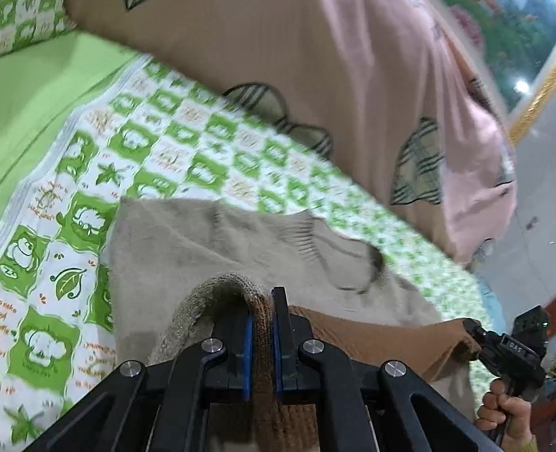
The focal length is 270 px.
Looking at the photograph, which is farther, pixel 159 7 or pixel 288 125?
pixel 288 125

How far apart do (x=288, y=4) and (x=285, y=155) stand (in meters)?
0.218

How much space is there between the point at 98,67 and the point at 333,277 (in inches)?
14.95

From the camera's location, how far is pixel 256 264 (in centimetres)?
22.6

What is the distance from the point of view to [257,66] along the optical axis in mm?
324

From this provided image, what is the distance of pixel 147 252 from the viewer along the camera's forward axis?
163mm

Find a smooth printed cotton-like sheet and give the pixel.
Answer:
(64,212)

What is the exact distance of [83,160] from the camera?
0.170 m

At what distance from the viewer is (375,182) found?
19.57 inches

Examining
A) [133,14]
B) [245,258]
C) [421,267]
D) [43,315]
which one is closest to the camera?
[43,315]

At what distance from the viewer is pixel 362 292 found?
31.9 cm

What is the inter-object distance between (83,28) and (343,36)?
1.268 ft

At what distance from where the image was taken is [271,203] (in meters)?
0.302

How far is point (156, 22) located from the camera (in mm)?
259

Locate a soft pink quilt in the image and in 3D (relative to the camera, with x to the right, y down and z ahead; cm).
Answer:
(311, 43), at (4.9, -24.6, 29.9)

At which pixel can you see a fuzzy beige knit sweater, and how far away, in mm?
[198, 246], 191 mm

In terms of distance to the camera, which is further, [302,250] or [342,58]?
[342,58]

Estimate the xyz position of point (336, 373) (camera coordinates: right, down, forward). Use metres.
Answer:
(0.017, 0.041, 0.066)

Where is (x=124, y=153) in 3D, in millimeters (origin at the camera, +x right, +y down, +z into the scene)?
(-136, -65, 204)

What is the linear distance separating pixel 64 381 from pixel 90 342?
1.24 inches
